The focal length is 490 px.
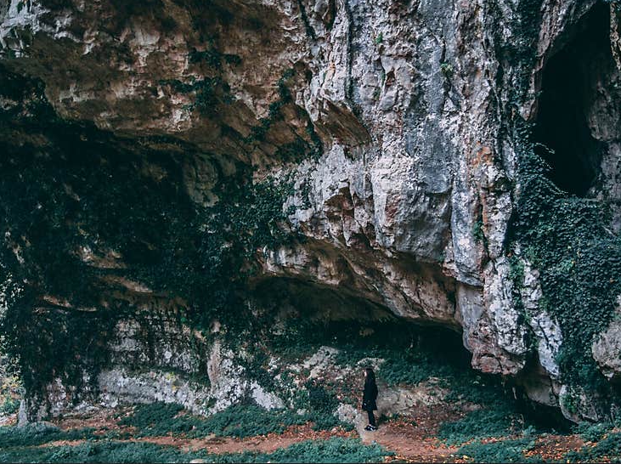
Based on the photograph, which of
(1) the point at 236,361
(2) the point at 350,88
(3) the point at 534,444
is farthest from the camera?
(1) the point at 236,361

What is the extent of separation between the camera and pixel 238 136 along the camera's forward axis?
12.6 meters

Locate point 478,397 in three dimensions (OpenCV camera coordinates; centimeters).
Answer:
(368, 361, 1058)

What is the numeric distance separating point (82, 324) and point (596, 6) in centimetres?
1551

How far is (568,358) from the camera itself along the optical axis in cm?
828

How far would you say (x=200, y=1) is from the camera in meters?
10.5

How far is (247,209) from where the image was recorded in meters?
12.8

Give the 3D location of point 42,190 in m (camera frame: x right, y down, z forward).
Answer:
(-7.75, -1.19, 14.71)

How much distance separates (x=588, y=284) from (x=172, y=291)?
10727mm

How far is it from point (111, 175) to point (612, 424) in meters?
13.3

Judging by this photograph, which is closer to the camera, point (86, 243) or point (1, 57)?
point (1, 57)

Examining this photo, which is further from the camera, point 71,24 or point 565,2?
point 71,24

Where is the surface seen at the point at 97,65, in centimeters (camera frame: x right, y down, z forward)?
(-479, -375, 1143)

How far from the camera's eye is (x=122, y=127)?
494 inches

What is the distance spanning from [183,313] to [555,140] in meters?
11.1

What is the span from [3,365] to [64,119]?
15928 millimetres

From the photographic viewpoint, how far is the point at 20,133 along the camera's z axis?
13.9 m

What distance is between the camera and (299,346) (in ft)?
44.4

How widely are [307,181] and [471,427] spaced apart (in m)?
6.30

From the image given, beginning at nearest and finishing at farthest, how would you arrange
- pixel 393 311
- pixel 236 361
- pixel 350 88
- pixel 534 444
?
pixel 534 444 → pixel 350 88 → pixel 393 311 → pixel 236 361

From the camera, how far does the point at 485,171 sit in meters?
8.92

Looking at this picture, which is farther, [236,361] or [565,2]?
[236,361]

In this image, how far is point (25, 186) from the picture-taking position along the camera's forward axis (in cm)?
1481
